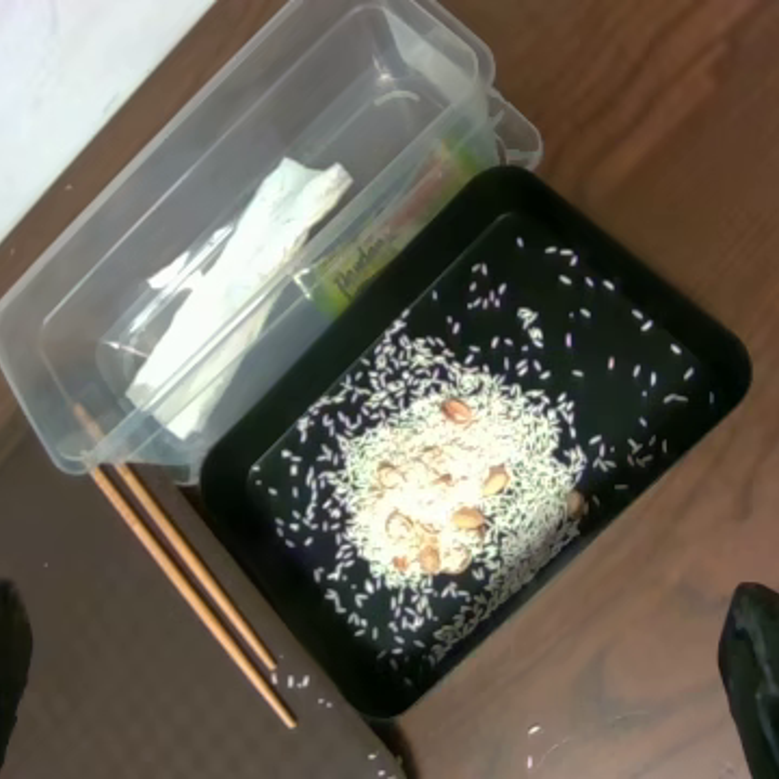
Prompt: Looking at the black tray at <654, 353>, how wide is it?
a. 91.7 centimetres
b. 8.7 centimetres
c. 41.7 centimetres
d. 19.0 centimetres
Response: d.

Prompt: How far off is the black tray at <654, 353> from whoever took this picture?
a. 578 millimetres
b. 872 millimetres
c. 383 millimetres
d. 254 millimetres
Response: c.

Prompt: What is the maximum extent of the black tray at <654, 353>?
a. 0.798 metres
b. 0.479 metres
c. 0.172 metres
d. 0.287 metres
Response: d.

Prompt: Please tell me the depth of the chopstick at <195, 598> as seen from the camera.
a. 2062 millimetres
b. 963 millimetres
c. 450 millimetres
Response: c.

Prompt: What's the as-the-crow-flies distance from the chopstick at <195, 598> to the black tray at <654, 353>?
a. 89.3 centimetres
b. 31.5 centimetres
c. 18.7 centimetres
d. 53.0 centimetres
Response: b.

